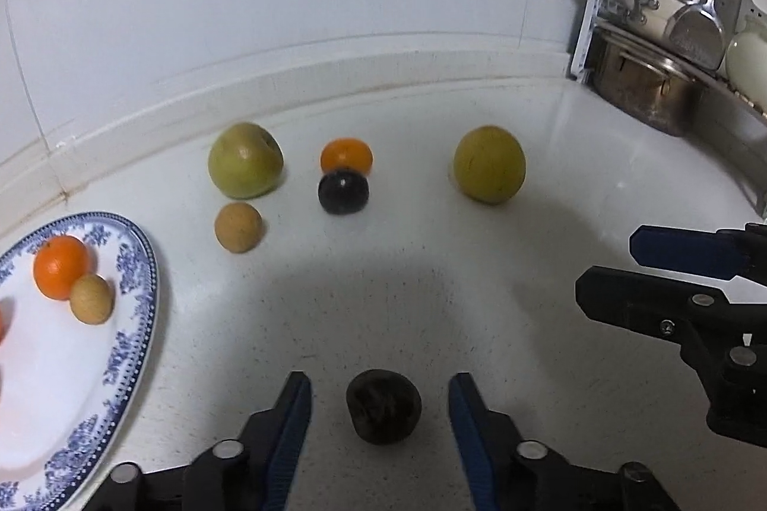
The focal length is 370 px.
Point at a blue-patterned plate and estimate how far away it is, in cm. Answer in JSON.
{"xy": [138, 295], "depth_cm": 15.8}
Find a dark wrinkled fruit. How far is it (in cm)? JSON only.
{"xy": [382, 406], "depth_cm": 12.1}
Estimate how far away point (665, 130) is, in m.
0.39
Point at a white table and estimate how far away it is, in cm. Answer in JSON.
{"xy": [503, 301], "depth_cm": 17.9}
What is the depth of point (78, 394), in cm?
12.7
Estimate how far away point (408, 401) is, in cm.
12.4
